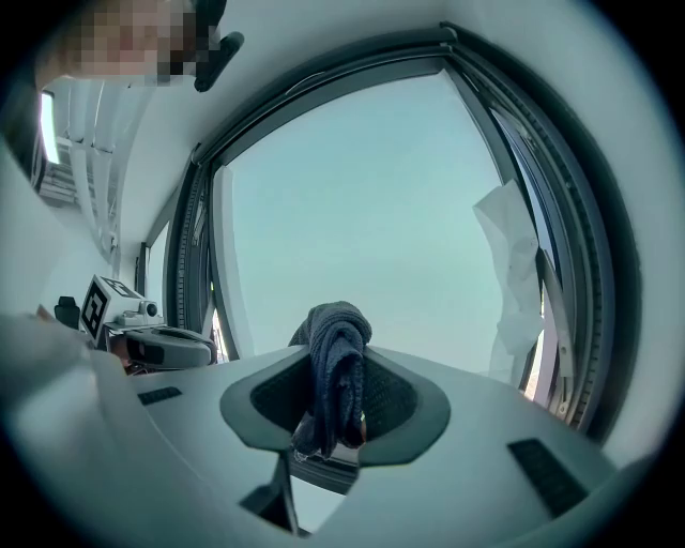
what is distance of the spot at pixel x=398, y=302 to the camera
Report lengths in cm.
29.5cm
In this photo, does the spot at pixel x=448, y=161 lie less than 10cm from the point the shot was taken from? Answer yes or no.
no
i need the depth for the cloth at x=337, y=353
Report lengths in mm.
77mm
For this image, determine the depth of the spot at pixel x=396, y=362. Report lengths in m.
0.070m
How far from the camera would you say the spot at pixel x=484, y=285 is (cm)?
23.1cm
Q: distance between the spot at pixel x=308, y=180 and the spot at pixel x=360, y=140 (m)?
0.150m
